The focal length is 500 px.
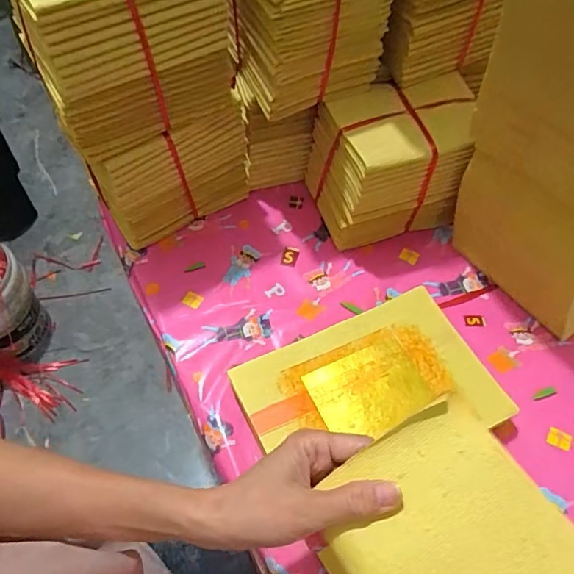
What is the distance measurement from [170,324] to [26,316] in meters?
0.885

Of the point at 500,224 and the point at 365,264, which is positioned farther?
the point at 365,264

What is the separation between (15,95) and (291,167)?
1791mm

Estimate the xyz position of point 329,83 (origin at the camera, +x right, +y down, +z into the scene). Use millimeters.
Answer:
(42, -202, 522)

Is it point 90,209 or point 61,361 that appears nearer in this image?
point 61,361

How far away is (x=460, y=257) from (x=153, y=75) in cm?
38.3

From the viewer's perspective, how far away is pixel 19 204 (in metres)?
1.722

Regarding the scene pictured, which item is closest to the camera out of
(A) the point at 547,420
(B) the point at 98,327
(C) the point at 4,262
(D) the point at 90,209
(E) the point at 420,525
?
(E) the point at 420,525

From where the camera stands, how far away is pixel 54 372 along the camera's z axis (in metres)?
1.306

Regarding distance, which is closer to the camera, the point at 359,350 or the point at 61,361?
the point at 359,350

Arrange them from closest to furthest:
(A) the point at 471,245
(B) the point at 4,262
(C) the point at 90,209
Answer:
(A) the point at 471,245
(B) the point at 4,262
(C) the point at 90,209

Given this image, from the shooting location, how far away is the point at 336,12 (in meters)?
0.456

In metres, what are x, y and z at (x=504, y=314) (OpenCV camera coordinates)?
(0.239, 0.033, 0.556)

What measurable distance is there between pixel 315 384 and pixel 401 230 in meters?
0.231

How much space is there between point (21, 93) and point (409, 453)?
216.0 centimetres

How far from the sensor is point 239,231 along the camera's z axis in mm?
615

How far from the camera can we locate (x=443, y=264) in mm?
591

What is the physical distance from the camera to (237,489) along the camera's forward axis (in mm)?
305

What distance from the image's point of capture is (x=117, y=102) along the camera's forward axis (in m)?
0.449

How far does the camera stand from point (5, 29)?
6.875ft

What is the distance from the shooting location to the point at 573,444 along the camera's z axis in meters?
0.471

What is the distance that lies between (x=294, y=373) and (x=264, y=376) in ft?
0.096

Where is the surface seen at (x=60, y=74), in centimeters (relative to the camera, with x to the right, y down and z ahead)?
(-18.2, -16.9, 40.8)
